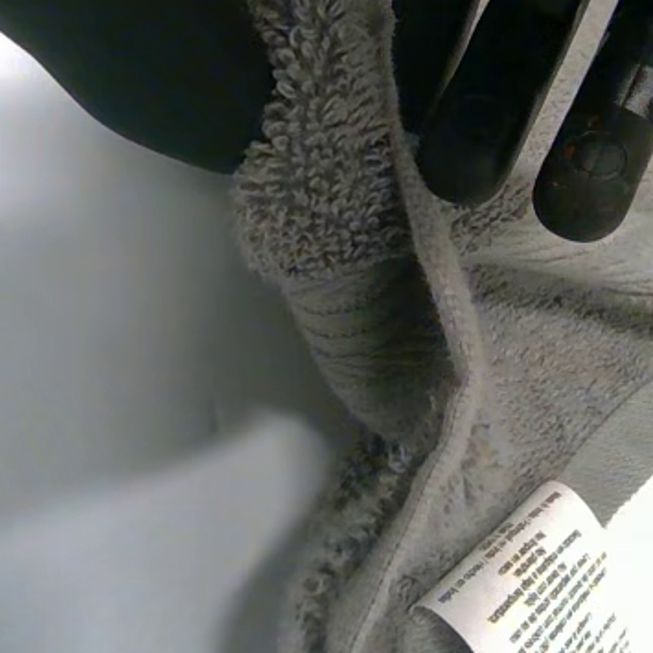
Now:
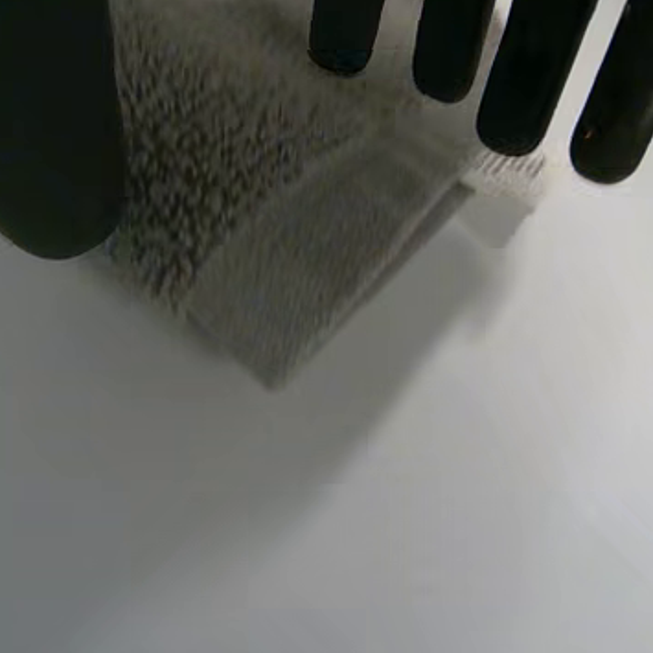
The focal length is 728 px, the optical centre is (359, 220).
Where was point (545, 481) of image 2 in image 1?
out of view
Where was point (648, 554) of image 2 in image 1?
out of view
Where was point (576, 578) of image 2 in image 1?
out of view
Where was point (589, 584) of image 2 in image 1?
out of view
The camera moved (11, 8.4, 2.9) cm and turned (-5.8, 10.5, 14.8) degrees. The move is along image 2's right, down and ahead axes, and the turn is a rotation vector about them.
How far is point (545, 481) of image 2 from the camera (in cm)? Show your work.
Match in image 1: out of view, so can't triangulate
Depth by eye ~ 16.5 cm
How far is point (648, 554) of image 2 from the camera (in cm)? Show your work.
Match in image 1: out of view, so can't triangulate
Depth by eye ~ 16.9 cm
